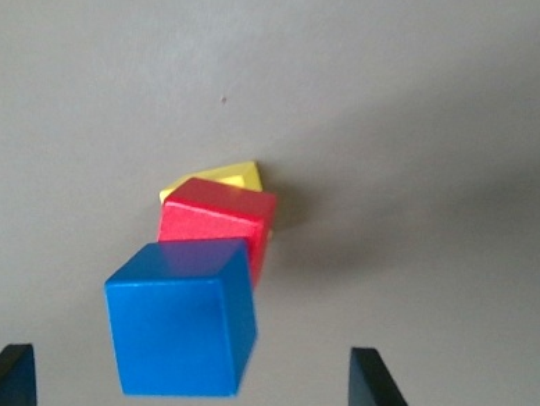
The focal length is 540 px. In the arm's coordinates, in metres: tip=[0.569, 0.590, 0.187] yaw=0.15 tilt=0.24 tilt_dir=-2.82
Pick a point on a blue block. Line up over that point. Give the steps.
Blue block: at (179, 299)
Going straight down, the gripper lands at: (234, 298)
Error right in the picture ≈ -0.020 m
Error up in the picture ≈ 0.002 m
Picture right, in the arm's axes = (cos(yaw), sin(yaw)) = (cos(0.15), sin(0.15)) = (0.989, 0.149)
Picture up, in the arm's axes = (-sin(yaw), cos(yaw)) = (-0.149, 0.989)
Move = error right × picture right + error up × picture up = -0.020 × (0.989, 0.149) + 0.002 × (-0.149, 0.989) = (-0.020, -0.001) m
New position = tip + move = (0.569, 0.590) + (-0.020, -0.001) = (0.549, 0.589) m
Length of the move = √((-0.020)² + (-0.001)²) = 0.02002 m
Lined up before moving (within 0.02 m)? 0.02002 ≥ 0.02, so no
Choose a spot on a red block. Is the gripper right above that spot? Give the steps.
Red block: at (207, 209)
Going straight down, the gripper lands at: (234, 298)
Error right in the picture ≈ -0.021 m
Error up in the picture ≈ 0.026 m
Picture right, in the arm's axes = (cos(yaw), sin(yaw)) = (cos(0.15), sin(0.15)) = (0.989, 0.149)
Picture up, in the arm's axes = (-sin(yaw), cos(yaw)) = (-0.149, 0.989)
Move = error right × picture right + error up × picture up = -0.021 × (0.989, 0.149) + 0.026 × (-0.149, 0.989) = (-0.025, 0.023) m
New position = tip + move = (0.569, 0.590) + (-0.025, 0.023) = (0.544, 0.613) m
Length of the move = √((-0.025)² + 0.023²) = 0.034 m
Lined up (within 0.02 m)? 0.034 ≥ 0.02, so no
